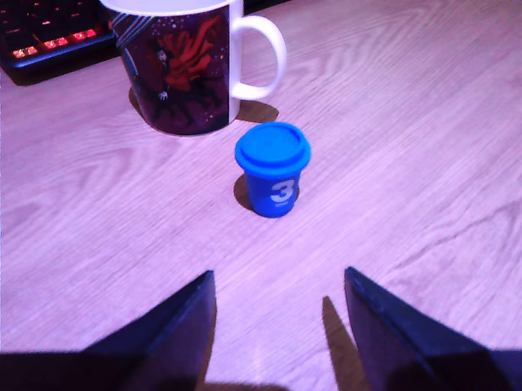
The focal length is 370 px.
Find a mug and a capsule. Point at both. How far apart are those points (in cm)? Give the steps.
Mug: pixel (183, 69), depth ≈ 21.1 cm
Capsule: pixel (272, 168), depth ≈ 16.8 cm
Gap in the image plane ≈ 7.8 cm
Depth gap = 21.1 - 16.8 = 4.3 cm
Distance = √(gap in the image plane² + depth gap²) = √(7.8² + 4.3²) = 8.9 cm
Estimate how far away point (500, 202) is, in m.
0.203
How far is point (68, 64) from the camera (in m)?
0.320
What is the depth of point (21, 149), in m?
0.238
